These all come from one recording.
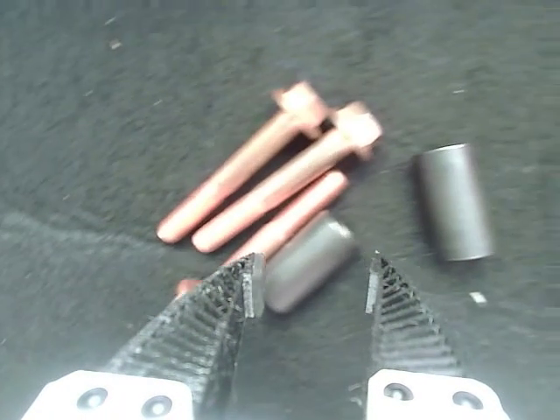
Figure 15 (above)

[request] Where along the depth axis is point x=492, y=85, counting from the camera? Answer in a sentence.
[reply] It's roughly 137 millimetres from the lens.
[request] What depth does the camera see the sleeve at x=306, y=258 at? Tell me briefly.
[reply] 146 millimetres from the camera.
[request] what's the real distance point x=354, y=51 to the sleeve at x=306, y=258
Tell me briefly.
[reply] ~79 millimetres
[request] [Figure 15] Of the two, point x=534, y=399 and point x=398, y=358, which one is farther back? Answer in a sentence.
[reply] Point x=534, y=399 is the more distant one.
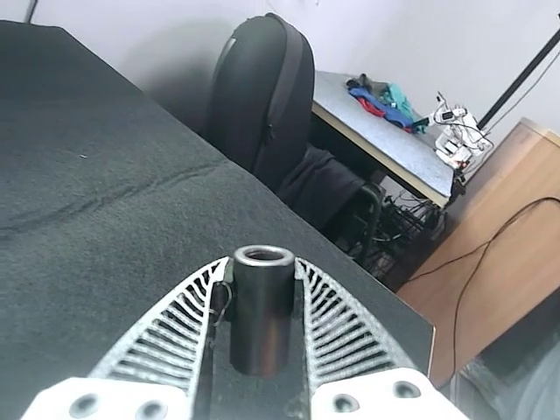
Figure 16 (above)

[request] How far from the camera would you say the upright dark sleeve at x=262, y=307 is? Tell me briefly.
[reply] Estimated at 119 millimetres.
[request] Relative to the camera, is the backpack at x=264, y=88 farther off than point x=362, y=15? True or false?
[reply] false
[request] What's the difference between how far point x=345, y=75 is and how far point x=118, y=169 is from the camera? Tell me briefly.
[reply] Roughly 853 millimetres.
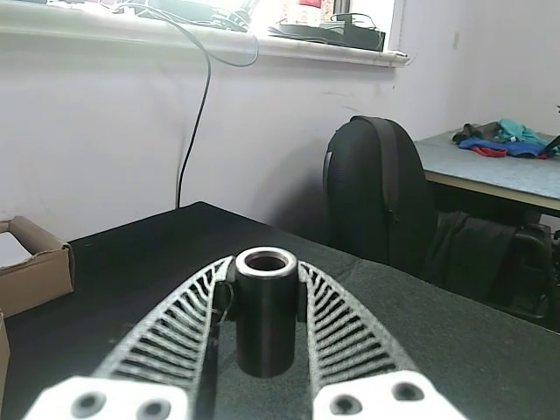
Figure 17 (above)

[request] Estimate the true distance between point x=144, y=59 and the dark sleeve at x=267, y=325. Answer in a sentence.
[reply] They're about 494 millimetres apart.
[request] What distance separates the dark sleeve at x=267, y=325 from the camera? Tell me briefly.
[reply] Maybe 123 millimetres.
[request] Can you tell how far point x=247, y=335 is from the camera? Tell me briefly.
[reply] Approximately 126 millimetres.
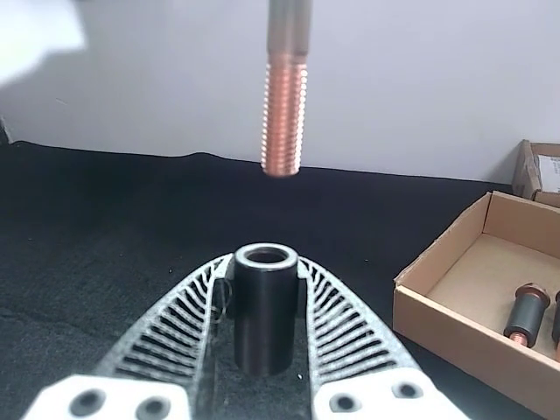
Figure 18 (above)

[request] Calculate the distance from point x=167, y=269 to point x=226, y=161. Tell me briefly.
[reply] Looks like 224 millimetres.
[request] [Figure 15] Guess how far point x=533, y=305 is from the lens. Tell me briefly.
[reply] Somewhere near 137 millimetres.
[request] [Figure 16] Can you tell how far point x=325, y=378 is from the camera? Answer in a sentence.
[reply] The depth is 84 millimetres.
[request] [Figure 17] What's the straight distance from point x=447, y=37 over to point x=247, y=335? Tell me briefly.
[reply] approx 1469 millimetres
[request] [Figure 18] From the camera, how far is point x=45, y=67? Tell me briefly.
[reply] Close to 533 millimetres.
